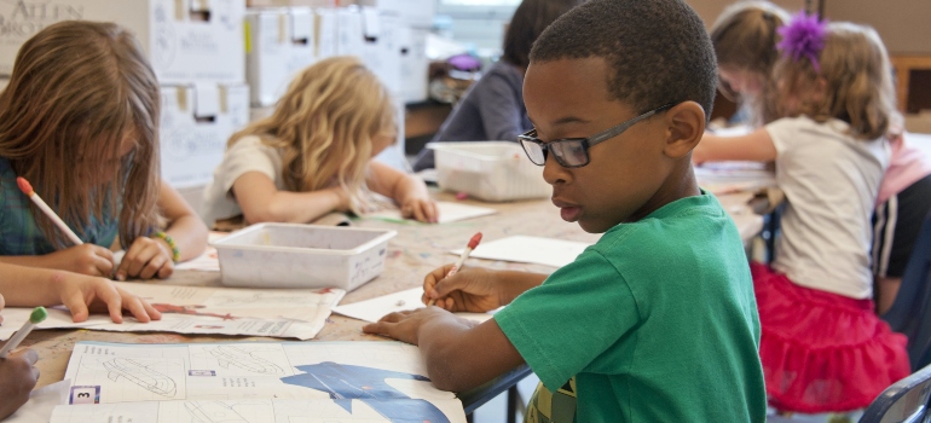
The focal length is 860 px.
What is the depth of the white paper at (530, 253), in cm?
147.2
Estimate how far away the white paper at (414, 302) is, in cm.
112.3
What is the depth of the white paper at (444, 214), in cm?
185.1
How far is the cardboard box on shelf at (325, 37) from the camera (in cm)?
343.0
